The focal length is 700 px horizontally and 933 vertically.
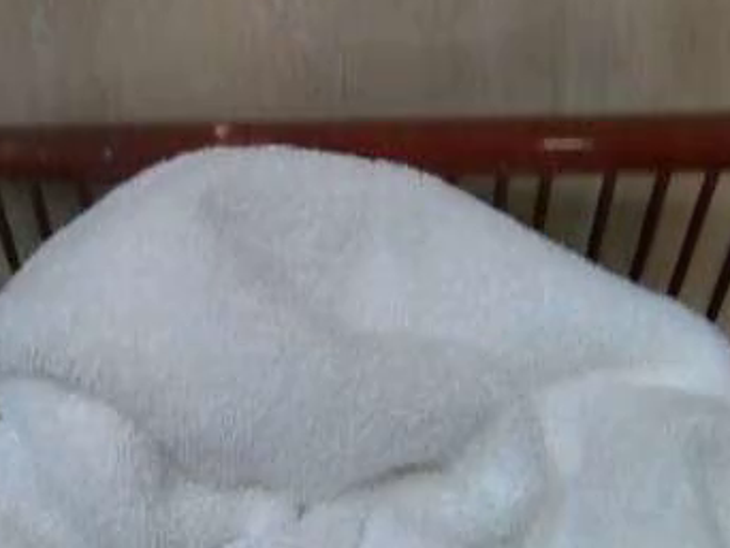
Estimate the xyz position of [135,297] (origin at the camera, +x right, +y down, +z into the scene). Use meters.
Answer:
(-0.067, 0.005, 0.194)

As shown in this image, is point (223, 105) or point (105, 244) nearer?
point (105, 244)

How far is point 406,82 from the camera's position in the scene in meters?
0.24

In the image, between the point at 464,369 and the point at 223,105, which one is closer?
the point at 464,369

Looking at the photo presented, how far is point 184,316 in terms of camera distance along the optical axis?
0.19 meters

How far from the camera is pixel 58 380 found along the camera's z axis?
184 mm

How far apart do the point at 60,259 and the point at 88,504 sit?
2.52 inches

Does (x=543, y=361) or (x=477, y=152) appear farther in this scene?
(x=477, y=152)

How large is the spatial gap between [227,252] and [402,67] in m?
0.08

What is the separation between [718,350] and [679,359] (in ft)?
0.04

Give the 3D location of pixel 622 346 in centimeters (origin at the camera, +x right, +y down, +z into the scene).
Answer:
(7.5, 1.6, 21.3)

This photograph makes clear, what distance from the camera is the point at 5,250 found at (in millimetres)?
246

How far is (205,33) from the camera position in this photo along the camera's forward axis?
0.23 meters

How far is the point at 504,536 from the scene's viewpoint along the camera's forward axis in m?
0.18

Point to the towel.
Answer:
(314, 340)

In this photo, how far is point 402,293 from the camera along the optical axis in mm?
213

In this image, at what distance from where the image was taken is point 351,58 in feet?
0.78

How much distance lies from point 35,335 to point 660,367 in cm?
18.2
